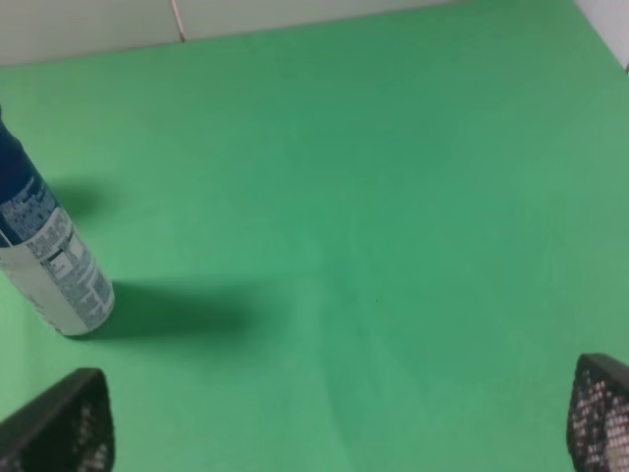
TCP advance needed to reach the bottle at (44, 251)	22.1 centimeters
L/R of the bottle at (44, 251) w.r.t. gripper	Left
